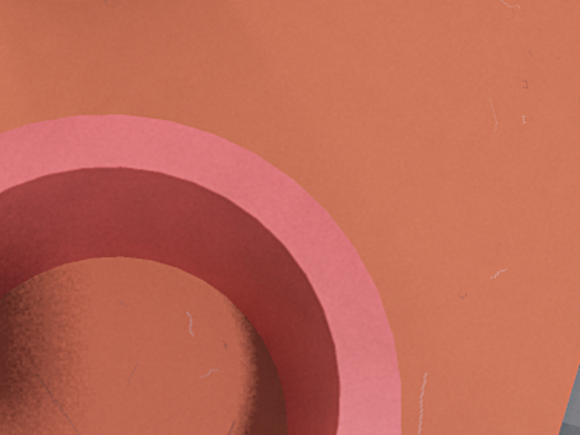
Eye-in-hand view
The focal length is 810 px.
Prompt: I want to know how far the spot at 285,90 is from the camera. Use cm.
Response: approx. 21.2 cm

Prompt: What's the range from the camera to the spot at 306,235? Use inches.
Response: approx. 5.7 in

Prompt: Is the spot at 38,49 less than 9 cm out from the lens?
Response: no

